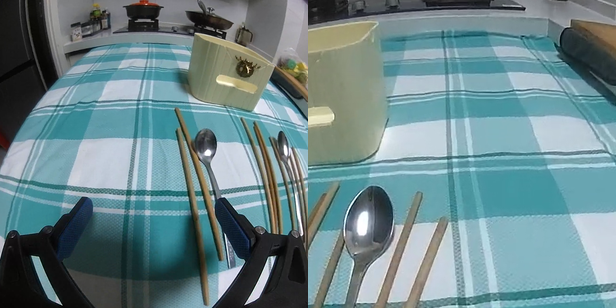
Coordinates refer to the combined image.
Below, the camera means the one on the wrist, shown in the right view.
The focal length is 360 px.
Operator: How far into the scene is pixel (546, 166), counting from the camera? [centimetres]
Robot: 35.2
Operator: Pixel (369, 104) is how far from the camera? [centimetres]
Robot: 35.4
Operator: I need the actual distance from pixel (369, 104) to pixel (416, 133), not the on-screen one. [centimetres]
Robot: 7.3
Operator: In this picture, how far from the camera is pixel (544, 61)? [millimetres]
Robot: 671
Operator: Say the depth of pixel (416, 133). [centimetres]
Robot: 40.8
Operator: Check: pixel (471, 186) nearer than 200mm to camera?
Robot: No
